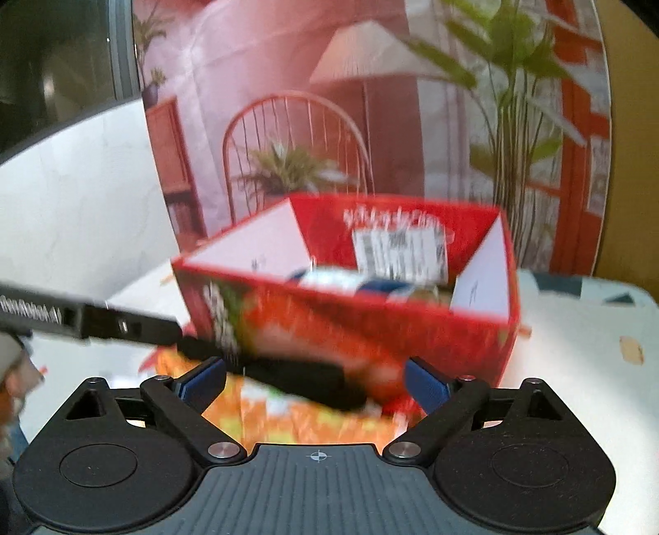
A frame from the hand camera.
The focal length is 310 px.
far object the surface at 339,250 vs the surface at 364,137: the surface at 364,137
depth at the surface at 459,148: 492 millimeters
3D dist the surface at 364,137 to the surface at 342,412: 537 millimeters
